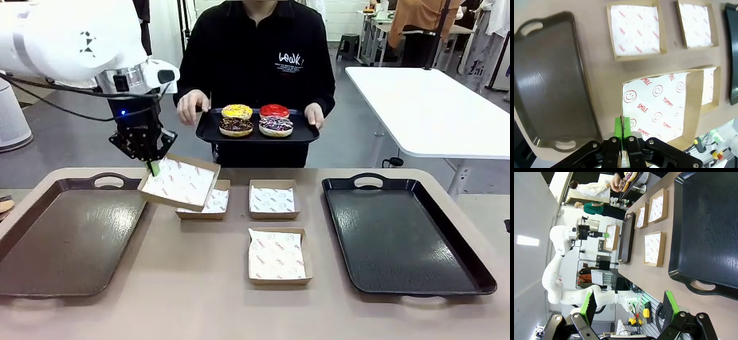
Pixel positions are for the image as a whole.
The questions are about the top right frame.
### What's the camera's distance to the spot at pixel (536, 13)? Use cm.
roughly 26.3 cm

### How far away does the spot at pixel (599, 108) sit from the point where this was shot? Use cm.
roughly 35.2 cm

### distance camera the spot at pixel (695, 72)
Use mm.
roughly 162 mm

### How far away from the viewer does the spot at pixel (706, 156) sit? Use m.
roughly 0.672 m

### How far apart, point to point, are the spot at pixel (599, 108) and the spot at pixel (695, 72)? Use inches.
roughly 10.7 in

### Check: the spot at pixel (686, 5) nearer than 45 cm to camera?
yes

